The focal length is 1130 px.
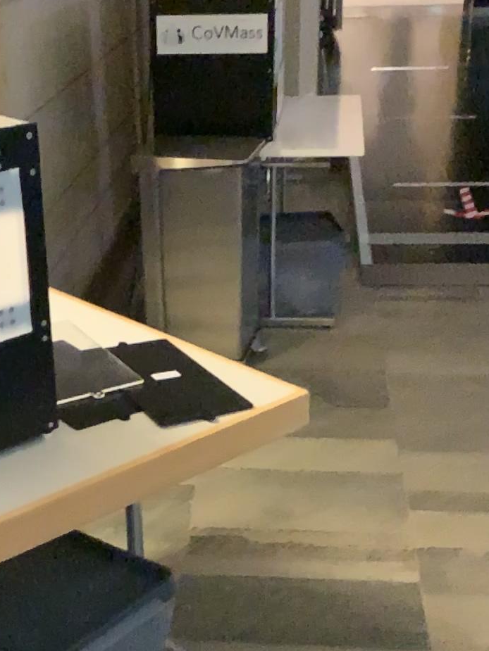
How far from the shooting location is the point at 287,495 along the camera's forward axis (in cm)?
317

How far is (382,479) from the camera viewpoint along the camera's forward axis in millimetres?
3256

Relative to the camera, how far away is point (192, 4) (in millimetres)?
4294

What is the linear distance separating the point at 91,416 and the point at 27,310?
0.23 m

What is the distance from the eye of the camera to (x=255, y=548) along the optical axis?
2.92 m

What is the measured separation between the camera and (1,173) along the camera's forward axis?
1.67m

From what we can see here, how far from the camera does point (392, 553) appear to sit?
2.89 meters

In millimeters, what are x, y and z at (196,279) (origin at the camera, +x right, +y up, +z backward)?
(-165, 160, -3932)

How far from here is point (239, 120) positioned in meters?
4.42

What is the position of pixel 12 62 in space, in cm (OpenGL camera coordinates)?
(-85, 96, -418)

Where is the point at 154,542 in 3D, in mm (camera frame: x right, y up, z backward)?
(-236, -574, -2930)

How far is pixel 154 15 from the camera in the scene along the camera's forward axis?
4.22 m

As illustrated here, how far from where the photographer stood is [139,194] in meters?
3.88
